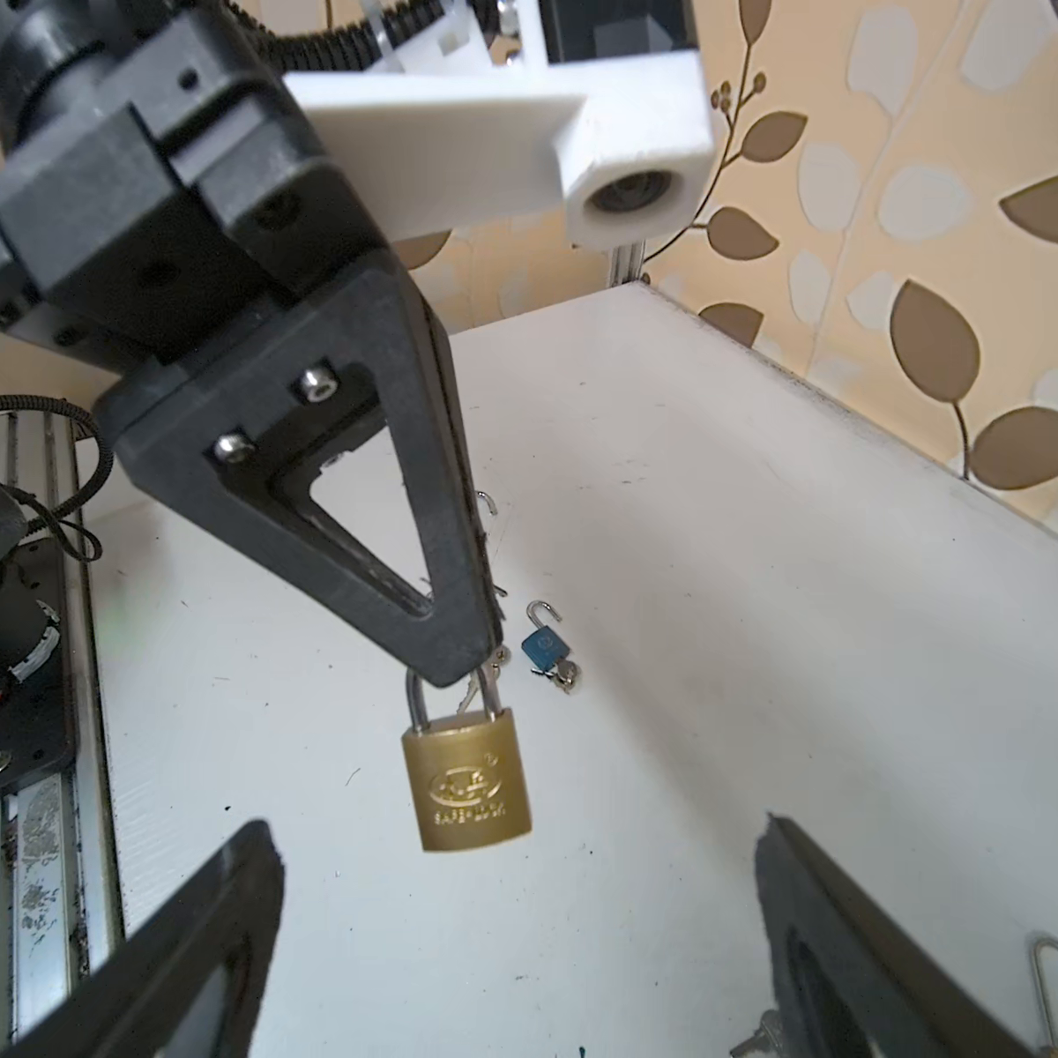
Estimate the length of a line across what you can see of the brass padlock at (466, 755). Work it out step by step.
Real size ≈ 2.4 cm
Endpoints: (407, 766), (518, 746)
Size in pixels = √((518 − 407)² + (766 − 746)²) = 113 px
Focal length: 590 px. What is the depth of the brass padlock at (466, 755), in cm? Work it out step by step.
Distance from the camera = focal length × real size ÷ size in pixels = 590 × 2.4 ÷ 113 = 12.5 cm
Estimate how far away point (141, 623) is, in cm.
43.0
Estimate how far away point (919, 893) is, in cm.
31.9
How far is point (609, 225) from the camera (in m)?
0.143
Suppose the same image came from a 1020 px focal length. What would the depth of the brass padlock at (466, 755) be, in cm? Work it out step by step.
Distance from the camera = focal length × real size ÷ size in pixels = 1020 × 2.4 ÷ 113 = 21.7 cm
